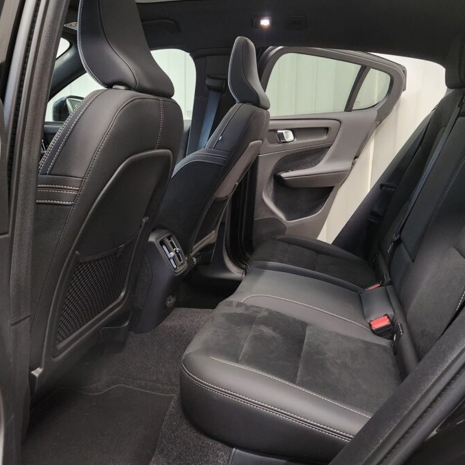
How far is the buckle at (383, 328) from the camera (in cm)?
123.8
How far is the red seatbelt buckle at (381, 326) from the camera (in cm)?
123.8
